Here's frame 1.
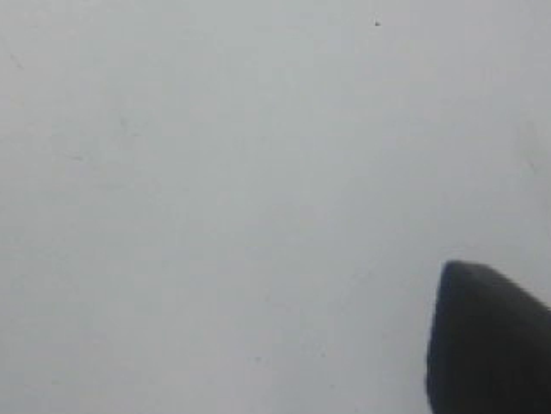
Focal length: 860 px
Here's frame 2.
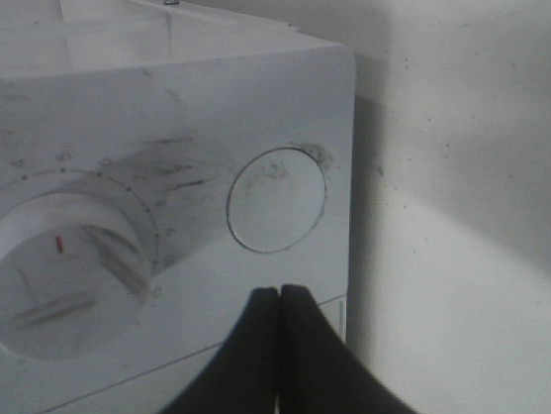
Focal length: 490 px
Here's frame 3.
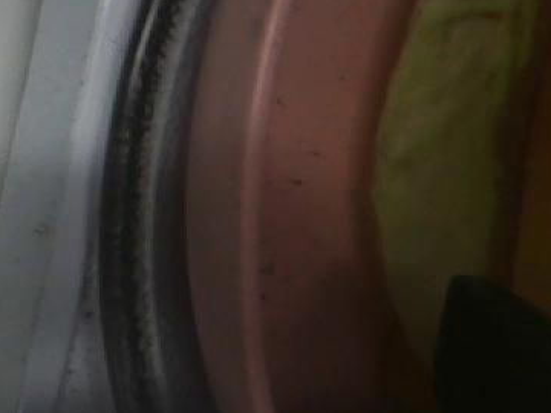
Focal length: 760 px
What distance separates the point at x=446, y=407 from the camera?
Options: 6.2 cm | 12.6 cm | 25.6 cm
12.6 cm
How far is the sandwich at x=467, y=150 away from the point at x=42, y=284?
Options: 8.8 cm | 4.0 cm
8.8 cm
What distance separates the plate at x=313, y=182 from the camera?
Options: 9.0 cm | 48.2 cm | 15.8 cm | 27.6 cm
15.8 cm
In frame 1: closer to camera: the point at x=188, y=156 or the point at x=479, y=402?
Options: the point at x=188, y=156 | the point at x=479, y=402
the point at x=479, y=402
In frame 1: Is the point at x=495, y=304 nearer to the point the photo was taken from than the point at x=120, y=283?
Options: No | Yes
Yes
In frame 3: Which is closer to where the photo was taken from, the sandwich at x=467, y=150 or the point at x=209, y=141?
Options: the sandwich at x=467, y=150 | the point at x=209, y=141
the point at x=209, y=141
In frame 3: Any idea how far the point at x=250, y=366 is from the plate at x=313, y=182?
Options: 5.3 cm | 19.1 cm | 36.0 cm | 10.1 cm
5.3 cm
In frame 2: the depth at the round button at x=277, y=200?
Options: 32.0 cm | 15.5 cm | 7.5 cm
15.5 cm
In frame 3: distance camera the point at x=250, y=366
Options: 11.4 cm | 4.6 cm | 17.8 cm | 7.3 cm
11.4 cm
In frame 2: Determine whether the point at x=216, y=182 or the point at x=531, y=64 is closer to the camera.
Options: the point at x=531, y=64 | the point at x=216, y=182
the point at x=531, y=64
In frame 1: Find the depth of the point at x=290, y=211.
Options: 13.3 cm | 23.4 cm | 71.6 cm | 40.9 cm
40.9 cm
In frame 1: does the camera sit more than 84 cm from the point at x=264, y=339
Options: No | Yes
No
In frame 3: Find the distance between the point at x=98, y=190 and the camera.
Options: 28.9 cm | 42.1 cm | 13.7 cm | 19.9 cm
13.7 cm
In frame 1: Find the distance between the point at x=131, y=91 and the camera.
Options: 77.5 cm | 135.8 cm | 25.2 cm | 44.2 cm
44.2 cm
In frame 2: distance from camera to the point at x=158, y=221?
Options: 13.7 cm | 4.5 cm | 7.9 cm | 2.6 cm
13.7 cm
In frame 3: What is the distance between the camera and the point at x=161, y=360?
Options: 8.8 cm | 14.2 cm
14.2 cm
